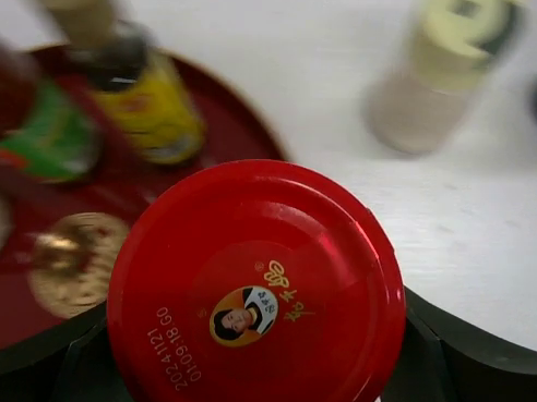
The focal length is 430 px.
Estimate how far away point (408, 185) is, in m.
0.29
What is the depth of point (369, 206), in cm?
28.8
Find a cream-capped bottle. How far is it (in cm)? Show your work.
Position in the image: (469, 15)
Edge pixels: (409, 38), (480, 83)
Size in the image = √((480 − 409)² + (83 − 38)²) = 84 px
Actual size ≈ 4.2 cm
Distance from the camera = focal length × actual size / size in the image = 430 × 4.2 / 84 = 21.5 cm
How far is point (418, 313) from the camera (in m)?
0.10
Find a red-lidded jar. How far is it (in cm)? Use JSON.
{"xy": [255, 302], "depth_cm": 9.3}
